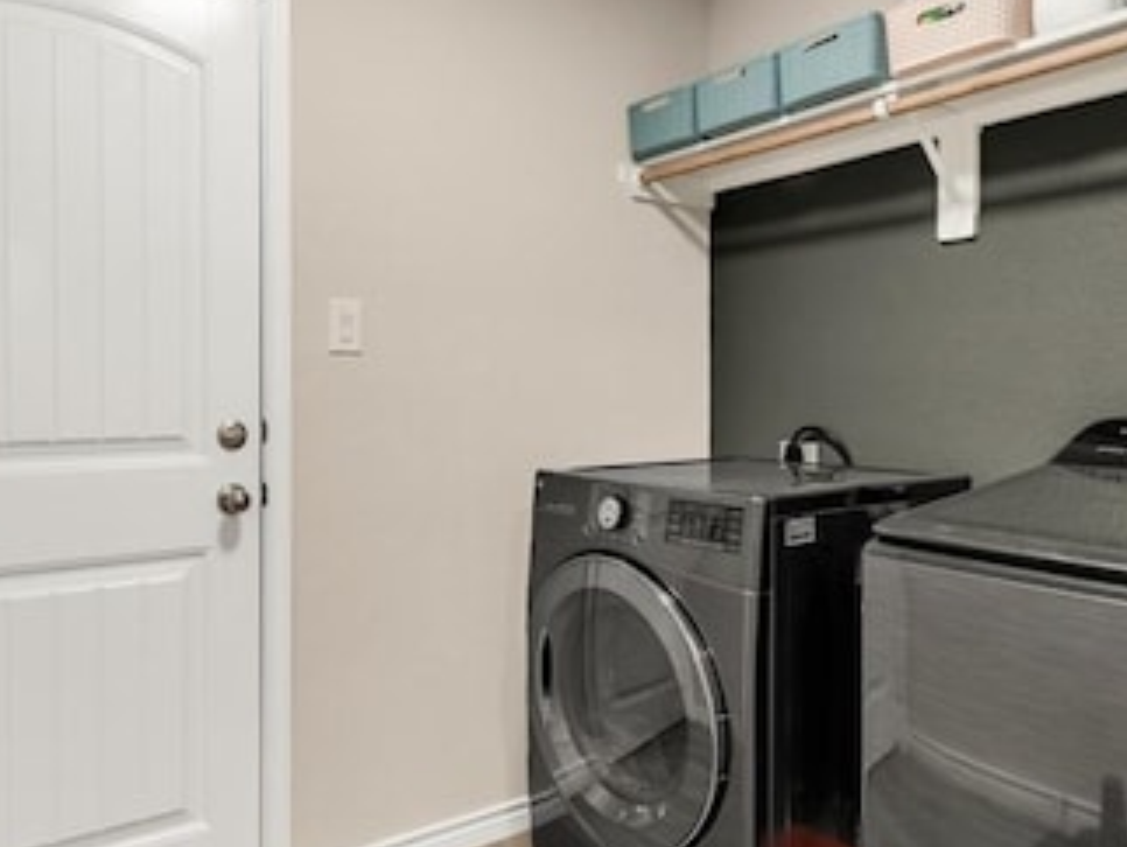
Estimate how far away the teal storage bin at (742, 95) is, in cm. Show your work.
Endpoints: (694, 113), (780, 83)
Real size ~ 20.6 cm
Size in the image = sqrt((780 - 694)**2 + (113 - 83)**2) = 91 px
Focal length ~ 990 px
Distance from the camera = focal length * real size / size in the image = 990 * 20.6 / 91 = 224.1 cm
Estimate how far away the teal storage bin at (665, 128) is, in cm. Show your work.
Endpoints: (691, 85), (632, 160)
Real size ~ 24.1 cm
Size in the image = sqrt((691 - 632)**2 + (160 - 85)**2) = 95 px
Distance from the camera = focal length * real size / size in the image = 990 * 24.1 / 95 = 251.1 cm
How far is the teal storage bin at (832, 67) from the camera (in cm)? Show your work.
Endpoints: (777, 80), (887, 46)
Real size ~ 23.4 cm
Size in the image = sqrt((887 - 777)**2 + (80 - 46)**2) = 115 px
Distance from the camera = focal length * real size / size in the image = 990 * 23.4 / 115 = 201.4 cm
